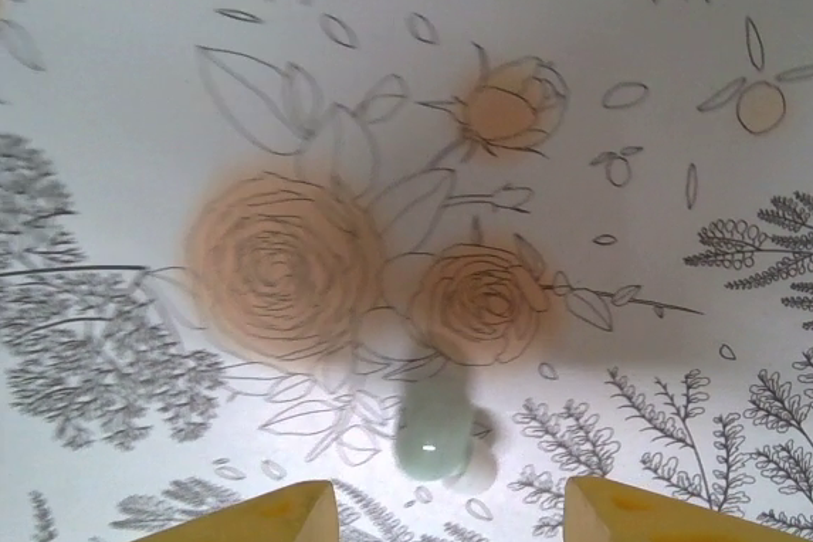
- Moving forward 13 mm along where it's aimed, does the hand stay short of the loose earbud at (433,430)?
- Yes.
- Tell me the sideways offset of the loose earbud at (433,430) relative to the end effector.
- 3 mm to the left, approximately.
